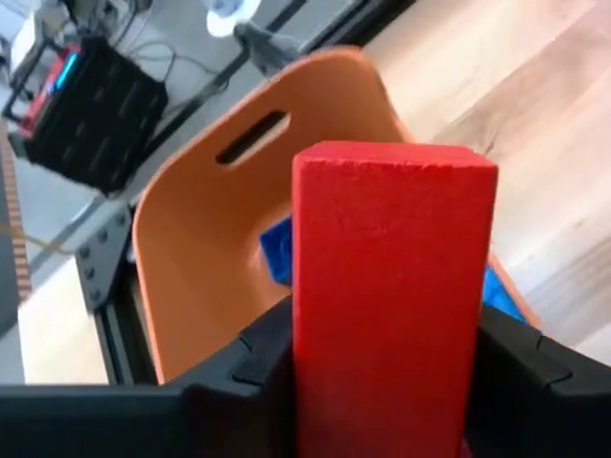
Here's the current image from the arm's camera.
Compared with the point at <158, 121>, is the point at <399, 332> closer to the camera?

yes

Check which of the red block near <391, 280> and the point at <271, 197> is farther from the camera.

the point at <271, 197>

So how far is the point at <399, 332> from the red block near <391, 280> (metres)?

~0.009 m

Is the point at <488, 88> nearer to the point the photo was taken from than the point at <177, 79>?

yes

